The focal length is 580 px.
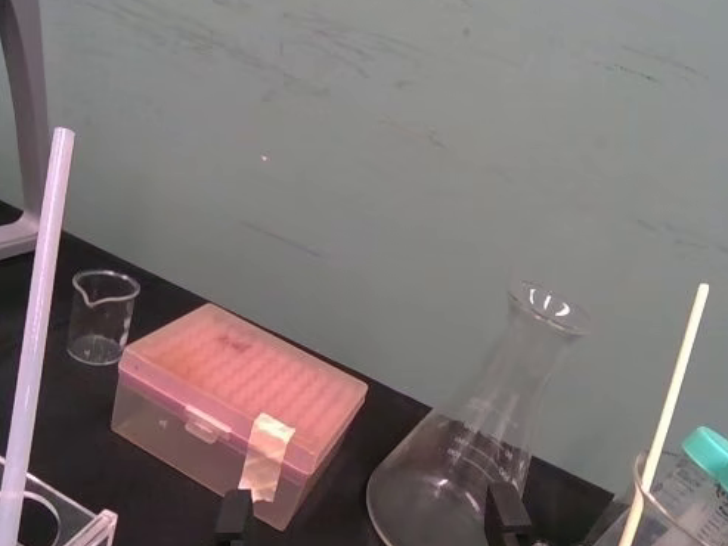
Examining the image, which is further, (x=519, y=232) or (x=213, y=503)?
(x=519, y=232)

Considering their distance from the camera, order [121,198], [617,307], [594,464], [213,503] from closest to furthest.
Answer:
[213,503], [617,307], [594,464], [121,198]

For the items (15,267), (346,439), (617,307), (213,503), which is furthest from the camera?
(617,307)

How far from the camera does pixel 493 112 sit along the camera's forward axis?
2.029ft

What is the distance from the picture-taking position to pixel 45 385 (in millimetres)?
321

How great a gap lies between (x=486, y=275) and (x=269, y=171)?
0.28m

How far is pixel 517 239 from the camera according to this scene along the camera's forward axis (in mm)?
645

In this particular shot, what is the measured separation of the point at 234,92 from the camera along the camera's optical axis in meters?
0.69

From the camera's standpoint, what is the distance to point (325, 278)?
72.4 cm

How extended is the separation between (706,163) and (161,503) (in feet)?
1.86

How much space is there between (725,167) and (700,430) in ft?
1.23

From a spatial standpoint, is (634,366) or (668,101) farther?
(634,366)

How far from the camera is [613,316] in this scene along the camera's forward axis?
0.64 meters

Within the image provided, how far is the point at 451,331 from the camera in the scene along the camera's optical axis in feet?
2.28

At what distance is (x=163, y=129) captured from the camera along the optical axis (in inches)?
28.85

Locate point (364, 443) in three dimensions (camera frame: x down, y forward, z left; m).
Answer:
(0.112, 0.377, 0.000)

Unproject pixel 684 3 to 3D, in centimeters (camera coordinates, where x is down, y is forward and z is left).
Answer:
(-24.4, 54.9, -29.0)

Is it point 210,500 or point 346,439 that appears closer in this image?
point 210,500

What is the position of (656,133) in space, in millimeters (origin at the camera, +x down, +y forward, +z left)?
(-135, 582, -283)

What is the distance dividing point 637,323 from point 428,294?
226 millimetres

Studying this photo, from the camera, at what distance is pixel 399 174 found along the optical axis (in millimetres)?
664

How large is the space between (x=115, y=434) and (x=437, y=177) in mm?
450

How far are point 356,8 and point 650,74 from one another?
0.30m
